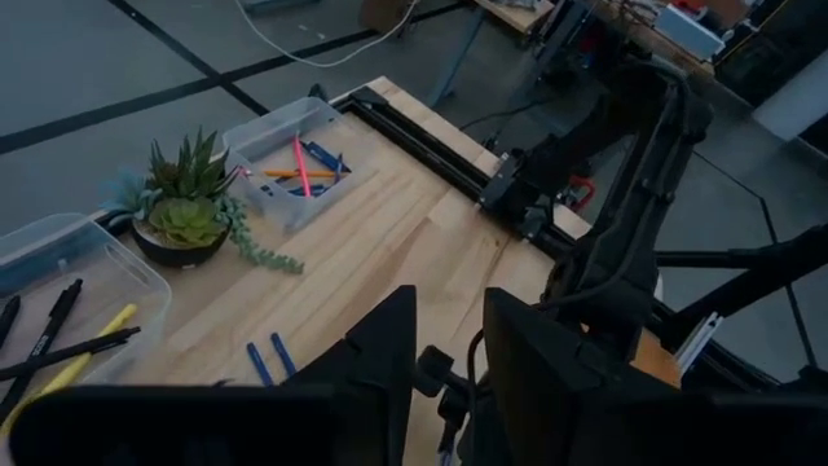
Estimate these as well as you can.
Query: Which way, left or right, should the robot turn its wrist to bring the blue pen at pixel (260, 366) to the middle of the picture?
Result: Left.
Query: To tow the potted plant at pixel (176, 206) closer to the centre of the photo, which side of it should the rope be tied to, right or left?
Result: Right.
